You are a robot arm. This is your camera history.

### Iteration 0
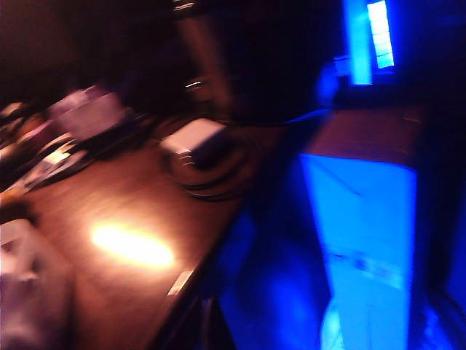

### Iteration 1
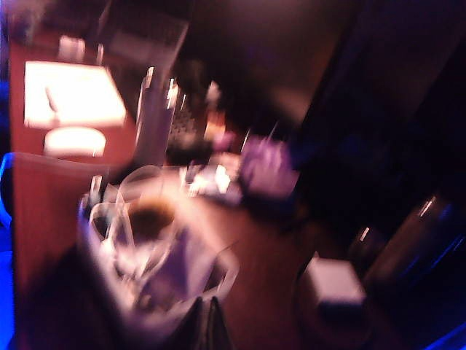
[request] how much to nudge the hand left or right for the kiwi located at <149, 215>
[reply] Probably 4.8 inches left.
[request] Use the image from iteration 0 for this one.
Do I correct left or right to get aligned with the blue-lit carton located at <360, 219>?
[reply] Right!
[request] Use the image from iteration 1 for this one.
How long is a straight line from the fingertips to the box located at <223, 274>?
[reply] Around 14.0 inches to the box located at <223, 274>.
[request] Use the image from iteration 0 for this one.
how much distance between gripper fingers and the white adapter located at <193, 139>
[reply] About 17.2 inches straight-line.
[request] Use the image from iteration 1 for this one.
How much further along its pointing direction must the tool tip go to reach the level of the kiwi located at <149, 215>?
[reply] Around 12.0 inches to go.
